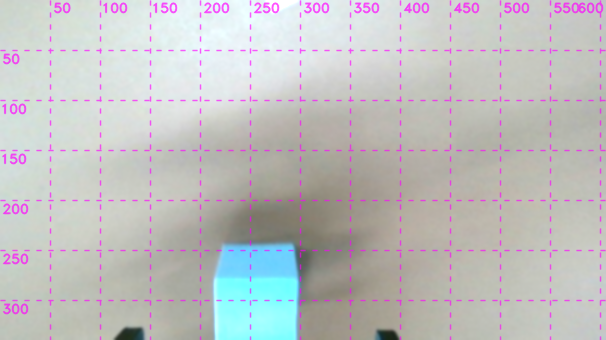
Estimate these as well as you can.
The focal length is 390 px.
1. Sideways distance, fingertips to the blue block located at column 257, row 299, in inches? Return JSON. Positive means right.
{"right_in": -0.4}
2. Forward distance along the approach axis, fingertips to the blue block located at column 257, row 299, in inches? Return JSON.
{"value_in": 3.7}
